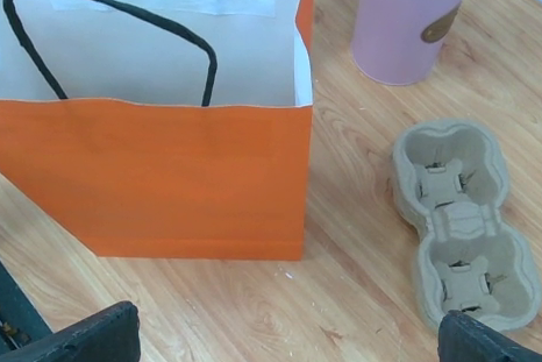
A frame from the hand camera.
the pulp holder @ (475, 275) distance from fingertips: 15 in
